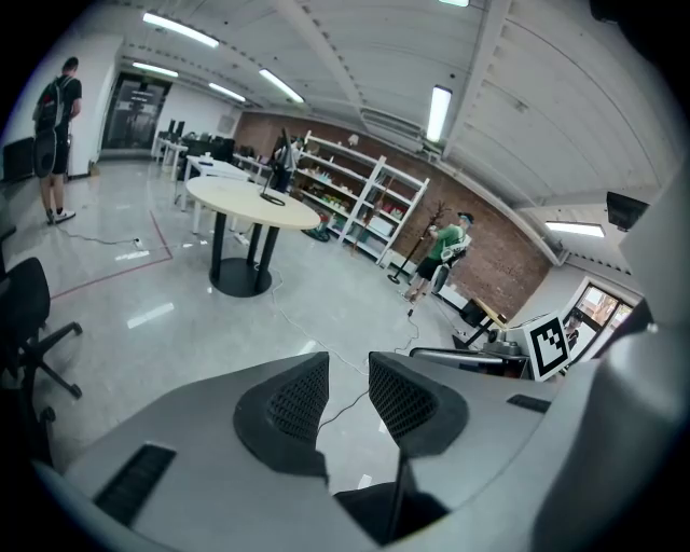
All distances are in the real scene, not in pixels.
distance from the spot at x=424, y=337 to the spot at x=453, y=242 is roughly 1.51 m
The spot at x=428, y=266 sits 2.40 m from the camera.
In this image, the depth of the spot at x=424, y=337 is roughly 1.88 m.
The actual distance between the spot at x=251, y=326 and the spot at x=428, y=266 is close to 2.46 m.
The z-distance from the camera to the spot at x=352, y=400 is 0.88 m.
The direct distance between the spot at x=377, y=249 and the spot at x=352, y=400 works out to 3.40 m.
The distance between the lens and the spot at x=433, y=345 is 1.83 m.
